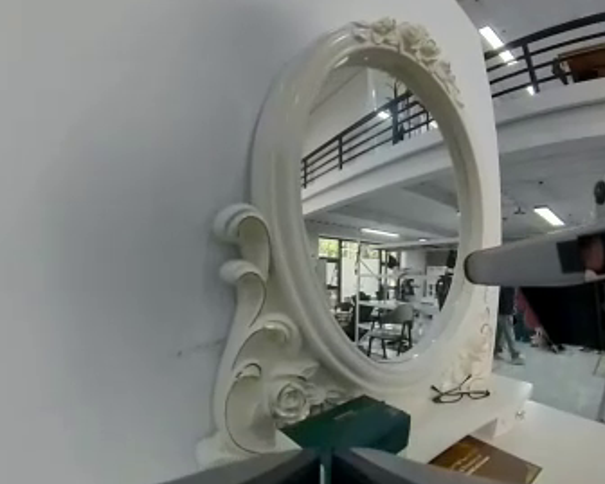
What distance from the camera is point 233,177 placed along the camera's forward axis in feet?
1.151

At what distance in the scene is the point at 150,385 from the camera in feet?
0.914

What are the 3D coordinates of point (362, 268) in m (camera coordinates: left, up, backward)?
(-0.966, -0.414, -4.297)

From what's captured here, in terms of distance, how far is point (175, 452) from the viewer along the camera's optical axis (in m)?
0.274

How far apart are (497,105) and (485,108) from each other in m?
2.556

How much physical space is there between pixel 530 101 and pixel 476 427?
3.128 metres

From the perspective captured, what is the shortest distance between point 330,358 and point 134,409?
265 millimetres

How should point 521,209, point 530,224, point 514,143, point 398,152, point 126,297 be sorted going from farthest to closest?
point 530,224 > point 521,209 > point 398,152 > point 514,143 > point 126,297

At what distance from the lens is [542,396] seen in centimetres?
220.1

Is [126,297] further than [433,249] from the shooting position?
No

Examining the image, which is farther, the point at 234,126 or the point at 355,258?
the point at 355,258

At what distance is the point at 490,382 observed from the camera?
0.511 m

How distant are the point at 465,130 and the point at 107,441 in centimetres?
83.5

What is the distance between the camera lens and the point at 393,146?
3589 millimetres

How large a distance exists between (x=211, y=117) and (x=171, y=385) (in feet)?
1.112

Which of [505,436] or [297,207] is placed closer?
[297,207]

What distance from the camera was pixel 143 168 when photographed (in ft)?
0.988

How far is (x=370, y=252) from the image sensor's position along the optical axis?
4.317 metres

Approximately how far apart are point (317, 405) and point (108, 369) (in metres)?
0.274

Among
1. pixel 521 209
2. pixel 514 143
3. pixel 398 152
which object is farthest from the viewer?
pixel 521 209

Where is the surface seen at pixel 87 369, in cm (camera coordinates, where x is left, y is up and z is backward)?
(25.3, -12.9, -24.7)

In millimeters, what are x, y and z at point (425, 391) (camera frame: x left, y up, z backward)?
(-247, -288, -447)

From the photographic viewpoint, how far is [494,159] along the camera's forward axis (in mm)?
717
